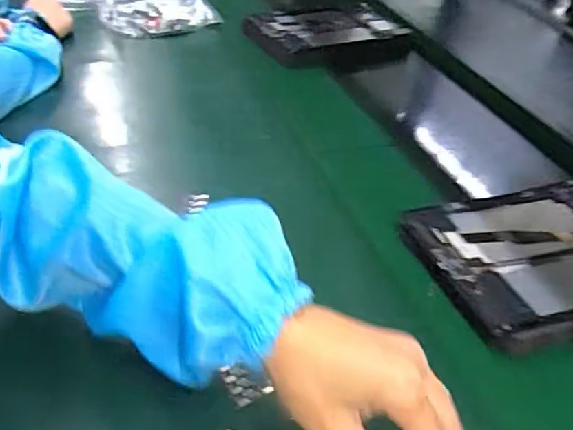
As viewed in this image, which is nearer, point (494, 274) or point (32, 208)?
point (32, 208)

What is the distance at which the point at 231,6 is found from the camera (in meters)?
1.130

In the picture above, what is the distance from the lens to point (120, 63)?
2.376 ft

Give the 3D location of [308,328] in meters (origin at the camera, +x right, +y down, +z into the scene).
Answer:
(0.012, 0.062, 0.293)

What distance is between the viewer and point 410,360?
0.290 m

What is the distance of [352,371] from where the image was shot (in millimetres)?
281

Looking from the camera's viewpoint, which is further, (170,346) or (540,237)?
(540,237)

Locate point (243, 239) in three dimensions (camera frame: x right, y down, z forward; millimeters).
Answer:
(-25, 14, 307)

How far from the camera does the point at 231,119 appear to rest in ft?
2.140

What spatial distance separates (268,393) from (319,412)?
99mm

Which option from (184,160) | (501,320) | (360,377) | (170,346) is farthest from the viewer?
(184,160)

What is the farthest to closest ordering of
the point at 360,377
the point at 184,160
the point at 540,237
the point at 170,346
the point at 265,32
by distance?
the point at 265,32
the point at 184,160
the point at 540,237
the point at 170,346
the point at 360,377

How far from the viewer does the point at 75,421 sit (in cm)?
35.4

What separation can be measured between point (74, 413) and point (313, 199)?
1.064ft

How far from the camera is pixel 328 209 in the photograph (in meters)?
0.573

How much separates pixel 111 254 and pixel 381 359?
0.528 feet

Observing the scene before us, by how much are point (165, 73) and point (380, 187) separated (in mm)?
358

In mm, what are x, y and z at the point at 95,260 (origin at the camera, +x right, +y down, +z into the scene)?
(-113, 27, 307)

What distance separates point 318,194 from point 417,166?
5.33 inches

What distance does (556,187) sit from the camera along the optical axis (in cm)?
57.5

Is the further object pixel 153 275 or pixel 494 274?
pixel 494 274

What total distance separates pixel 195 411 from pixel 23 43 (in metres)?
0.496

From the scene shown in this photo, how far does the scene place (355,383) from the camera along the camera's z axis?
0.282 metres
